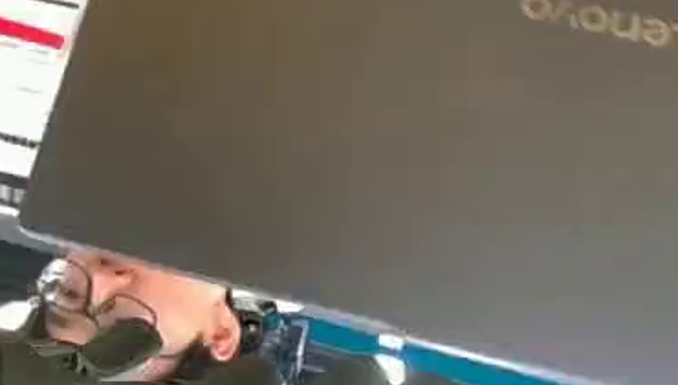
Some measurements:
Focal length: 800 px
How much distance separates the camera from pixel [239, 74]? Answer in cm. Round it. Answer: 28
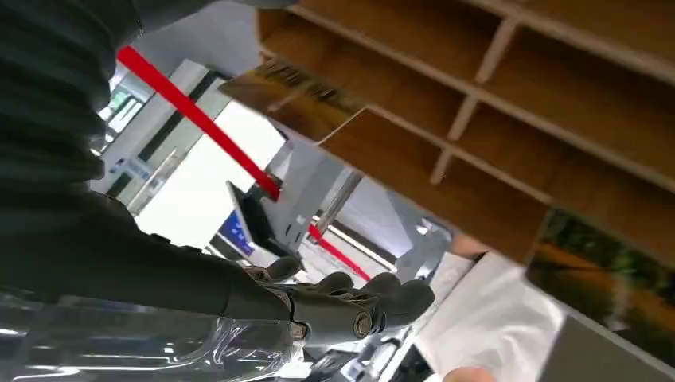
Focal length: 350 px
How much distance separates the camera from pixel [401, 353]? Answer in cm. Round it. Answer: 191
